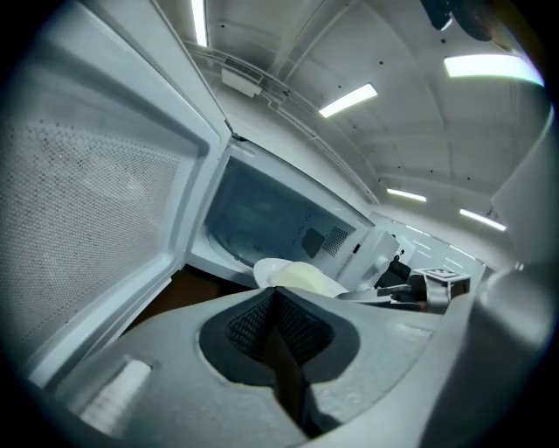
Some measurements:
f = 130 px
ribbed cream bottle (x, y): Can't see any ribbed cream bottle.
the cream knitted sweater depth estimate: Cream knitted sweater not found.
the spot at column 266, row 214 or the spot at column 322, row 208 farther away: The spot at column 266, row 214.
